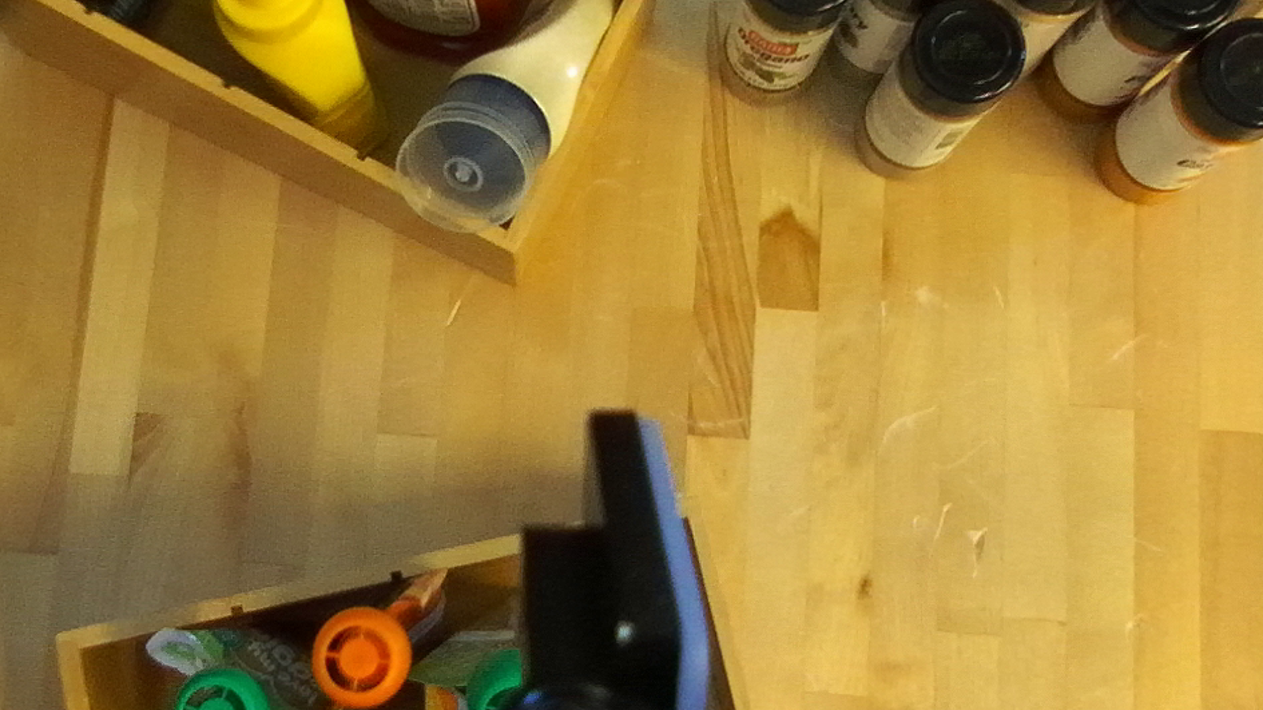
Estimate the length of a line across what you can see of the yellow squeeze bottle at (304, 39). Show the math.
True size ~ 3.9 cm
Edge pixels: (266, 73), (344, 6)
Size in pixels = sqrt((344 - 266)**2 + (73 - 6)**2) = 103 px
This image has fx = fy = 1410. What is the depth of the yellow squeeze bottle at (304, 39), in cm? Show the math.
Distance from the camera = focal length * true size / size in pixels = 1410 * 3.9 / 103 = 53.4 cm
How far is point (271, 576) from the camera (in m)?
0.63
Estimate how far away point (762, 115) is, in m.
0.66
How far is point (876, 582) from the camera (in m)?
0.62
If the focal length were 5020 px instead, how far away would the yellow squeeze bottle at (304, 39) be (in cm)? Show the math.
Distance from the camera = focal length * true size / size in pixels = 5020 * 3.9 / 103 = 190.1 cm
